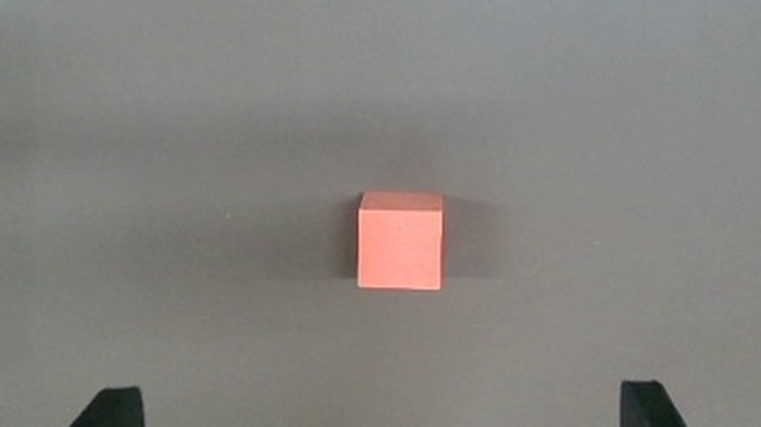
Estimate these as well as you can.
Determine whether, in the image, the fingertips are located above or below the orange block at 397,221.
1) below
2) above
1
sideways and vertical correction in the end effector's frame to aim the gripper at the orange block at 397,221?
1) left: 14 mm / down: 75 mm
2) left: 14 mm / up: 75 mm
1
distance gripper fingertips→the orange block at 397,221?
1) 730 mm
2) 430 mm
2
